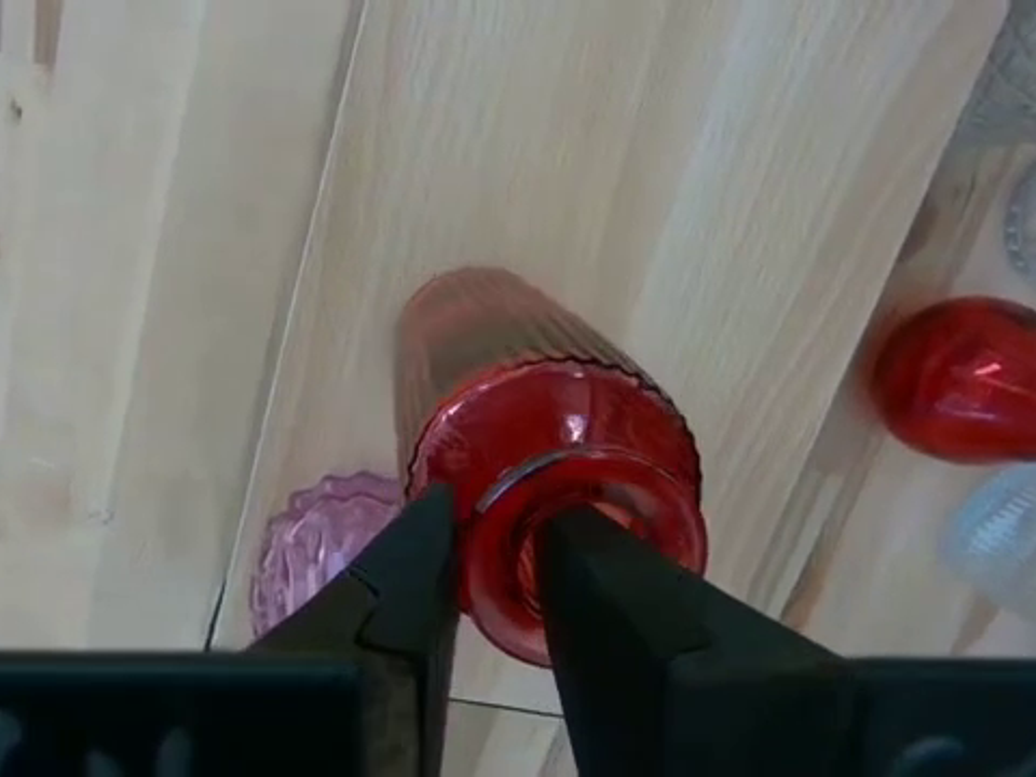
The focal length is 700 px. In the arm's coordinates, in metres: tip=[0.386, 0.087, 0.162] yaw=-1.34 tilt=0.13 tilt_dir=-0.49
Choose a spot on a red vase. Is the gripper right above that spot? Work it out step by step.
Red vase: at (993, 391)
Where the gripper would land: (505, 515)
Offset right in the image: about 0.205 m
Offset up in the image: about -0.016 m, after correcting for the viewing angle (in raw pixels, the point is above the landing spot)
Image right, in the arm's axes = (cos(yaw), sin(yaw)) = (cos(-1.34), sin(-1.34)) = (0.229, -0.973)
Image up, in the arm's axes = (-sin(yaw), cos(yaw)) = (0.973, 0.229)
Move = offset right * image right + offset up * image up = 0.205 * (0.229, -0.973) + (-0.016) * (0.973, 0.229) = (0.031, -0.203) m
Goal = tip + move = (0.386, 0.087) + (0.031, -0.203) = (0.417, -0.116) m
Length of the move = sqrt(0.031^2 + (-0.203)^2) = 0.205 m
Lined up (within 0.02 m)? 0.205 >= 0.02, so no
